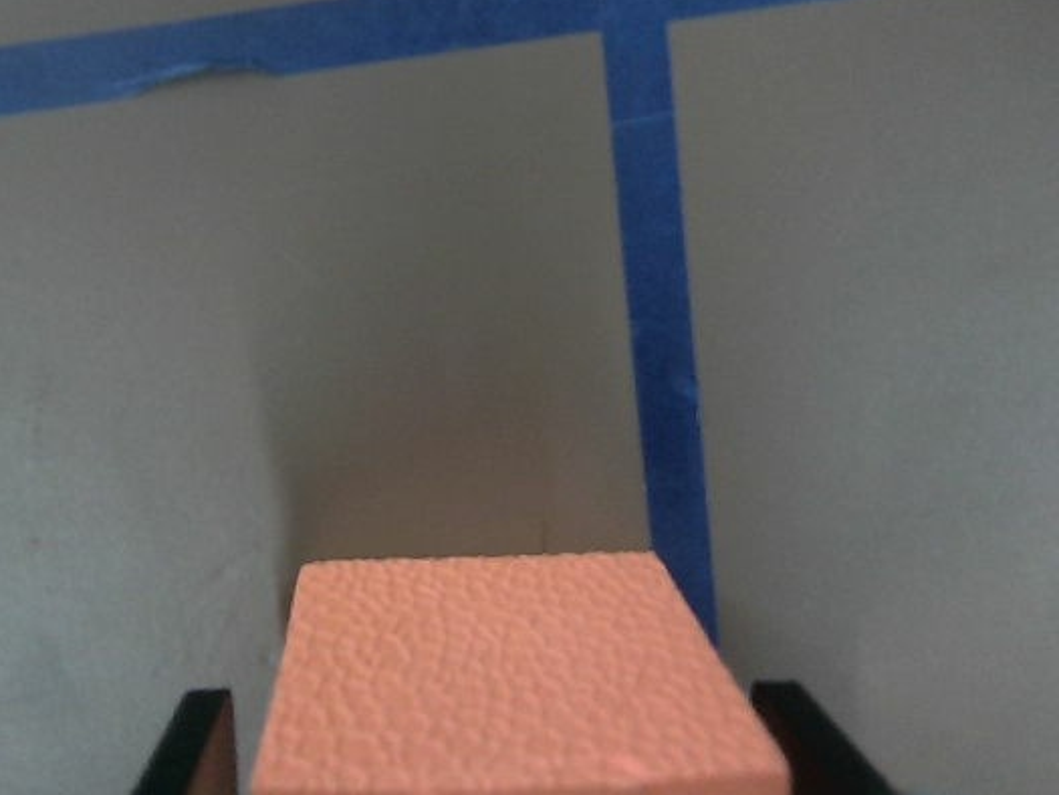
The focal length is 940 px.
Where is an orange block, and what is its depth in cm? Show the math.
Location: (475, 707)
Edge pixels: (273, 706), (749, 706)
Span in pixels = 749 - 273 = 476 px
True span ≈ 5.9 cm
Depth = focal length · true span / span in pixels = 940 · 5.9 / 476 = 11.7 cm
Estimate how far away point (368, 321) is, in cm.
14.8
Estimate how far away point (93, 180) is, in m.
0.143
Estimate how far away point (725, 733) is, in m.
0.111
